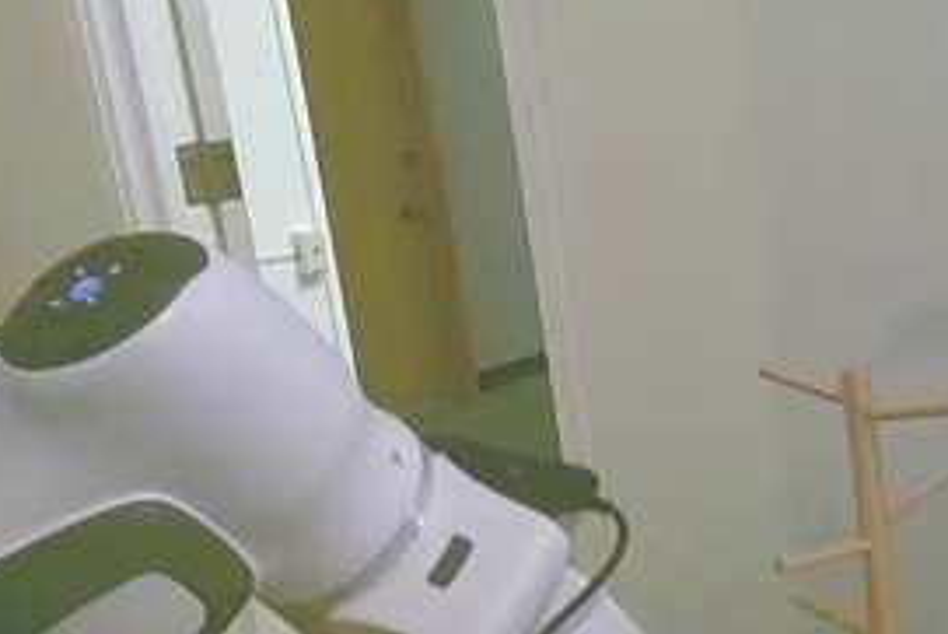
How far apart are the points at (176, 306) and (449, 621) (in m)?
0.145
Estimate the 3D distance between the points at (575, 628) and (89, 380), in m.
0.192
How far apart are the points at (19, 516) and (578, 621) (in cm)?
19.6
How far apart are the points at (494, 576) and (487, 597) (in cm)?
0.8
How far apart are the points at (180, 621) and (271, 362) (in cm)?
9.3
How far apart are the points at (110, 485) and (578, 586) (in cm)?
17.0
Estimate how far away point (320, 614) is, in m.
0.515
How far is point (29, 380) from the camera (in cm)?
42.4
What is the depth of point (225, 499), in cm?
45.9
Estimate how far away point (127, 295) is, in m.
0.427
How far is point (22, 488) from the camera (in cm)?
43.6
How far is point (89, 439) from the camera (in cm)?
43.2
